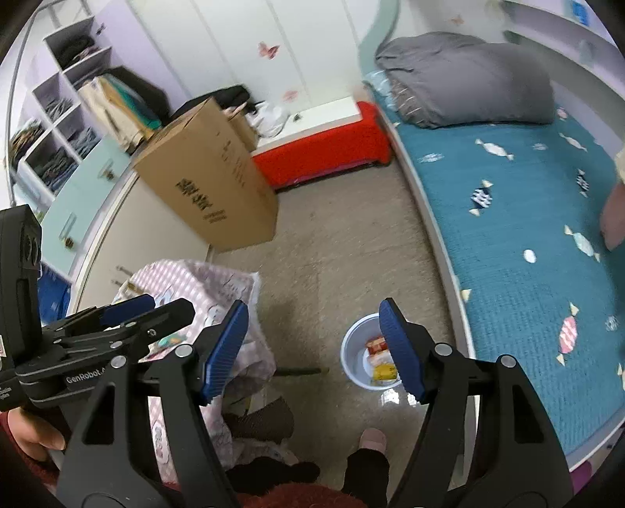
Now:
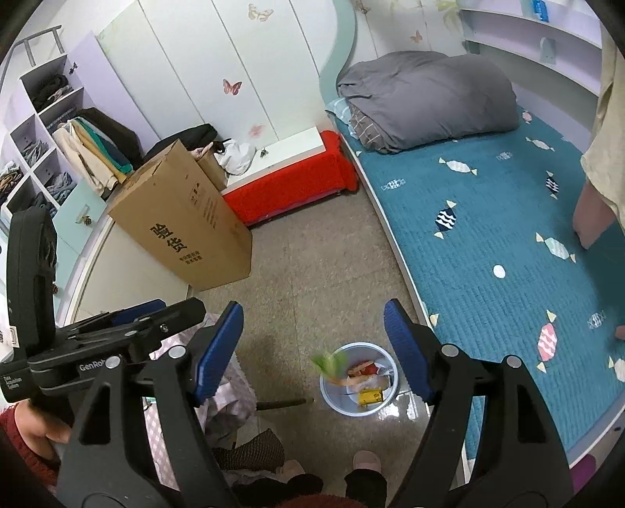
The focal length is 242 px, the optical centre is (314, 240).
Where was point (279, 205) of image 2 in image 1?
[309, 171]
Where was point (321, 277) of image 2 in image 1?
[347, 246]
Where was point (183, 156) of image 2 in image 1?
[215, 114]
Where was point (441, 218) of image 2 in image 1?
[477, 196]
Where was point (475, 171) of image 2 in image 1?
[511, 156]
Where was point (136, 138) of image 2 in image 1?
[165, 96]
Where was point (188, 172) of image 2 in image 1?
[219, 130]
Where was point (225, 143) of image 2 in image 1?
[258, 105]
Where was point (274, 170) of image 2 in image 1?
[307, 136]
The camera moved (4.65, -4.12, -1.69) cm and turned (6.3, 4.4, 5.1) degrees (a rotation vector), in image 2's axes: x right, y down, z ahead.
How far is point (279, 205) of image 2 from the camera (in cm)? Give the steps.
Match in image 1: (309, 171)
Lens distortion: small
With the camera's turn undone = (309, 171) rotated by (-6.3, -4.4, -5.1) degrees = (286, 200)
Parallax in x = 286 − 279 = 7 px, too small to triangulate
Depth ≈ 149.7 cm
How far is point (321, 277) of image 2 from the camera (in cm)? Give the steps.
Match in image 1: (347, 246)
Lens distortion: small
With the camera's turn undone = (347, 246) rotated by (-6.3, -4.4, -5.1) degrees = (330, 270)
Parallax in x = 330 − 321 = 9 px, too small to triangulate
Depth ≈ 123.6 cm
